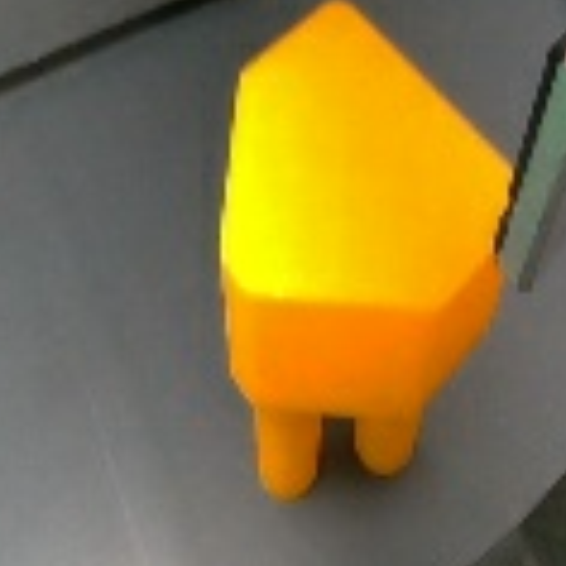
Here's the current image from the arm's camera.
Work out which of the spot at x=50, y=290 and the spot at x=443, y=189 is closer to the camera. Use a full sentence. -> Of the spot at x=50, y=290 and the spot at x=443, y=189, nearest the camera position is the spot at x=443, y=189.
I'm trying to tell which is farther from the camera, the spot at x=213, y=2 or the spot at x=64, y=405. Use a full sentence. -> Between the spot at x=213, y=2 and the spot at x=64, y=405, the object deeper in the scene is the spot at x=213, y=2.
Between the spot at x=136, y=506 and the spot at x=184, y=151, what's closest to the camera? Use a full sentence. -> Between the spot at x=184, y=151 and the spot at x=136, y=506, the nearer to the camera turns out to be the spot at x=136, y=506.
Guess how far the spot at x=31, y=515 is from the lens. I need it in mm. Use a full sentence. -> As far as I can tell, the spot at x=31, y=515 is 235 millimetres from the camera.
